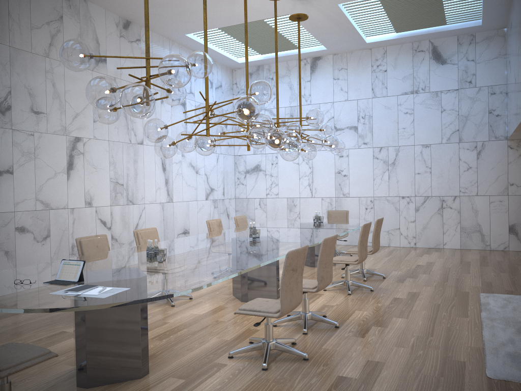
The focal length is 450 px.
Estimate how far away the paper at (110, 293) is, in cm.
309.4
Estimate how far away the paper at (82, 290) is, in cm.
318.4
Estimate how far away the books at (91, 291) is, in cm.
312.8
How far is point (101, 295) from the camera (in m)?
3.093
